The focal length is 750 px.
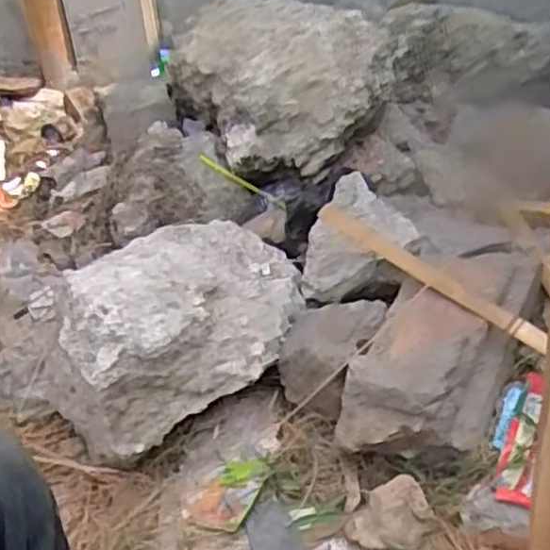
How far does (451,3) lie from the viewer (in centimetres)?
144.4

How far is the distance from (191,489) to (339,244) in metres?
0.38

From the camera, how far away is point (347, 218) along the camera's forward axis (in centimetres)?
105.1

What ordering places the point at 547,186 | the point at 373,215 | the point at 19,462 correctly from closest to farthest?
1. the point at 19,462
2. the point at 373,215
3. the point at 547,186

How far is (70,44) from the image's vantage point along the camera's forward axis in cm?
157.3

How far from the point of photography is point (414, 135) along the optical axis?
1374 millimetres

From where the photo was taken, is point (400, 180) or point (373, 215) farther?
point (400, 180)

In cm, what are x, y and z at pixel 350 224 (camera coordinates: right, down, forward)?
(10.5, -7.0, 104.2)

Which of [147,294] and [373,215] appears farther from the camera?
[373,215]

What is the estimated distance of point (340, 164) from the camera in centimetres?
121.1

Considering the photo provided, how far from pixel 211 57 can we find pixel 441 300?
620 millimetres

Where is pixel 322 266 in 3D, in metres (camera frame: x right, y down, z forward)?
(0.064, -0.011, 1.024)

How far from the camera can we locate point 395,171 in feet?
4.17

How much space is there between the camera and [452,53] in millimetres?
1448

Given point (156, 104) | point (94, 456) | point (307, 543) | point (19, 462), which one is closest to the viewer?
point (19, 462)

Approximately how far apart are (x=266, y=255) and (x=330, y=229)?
97mm

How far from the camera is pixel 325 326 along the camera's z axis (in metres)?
0.92

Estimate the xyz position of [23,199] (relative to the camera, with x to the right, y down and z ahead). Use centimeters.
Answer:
(-45.6, -13.6, 136.6)

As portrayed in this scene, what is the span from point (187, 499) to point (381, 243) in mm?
418

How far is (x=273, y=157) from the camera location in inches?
45.76

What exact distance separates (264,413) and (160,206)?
1.251ft

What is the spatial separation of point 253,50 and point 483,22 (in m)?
0.49

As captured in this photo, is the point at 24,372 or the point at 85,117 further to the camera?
the point at 85,117
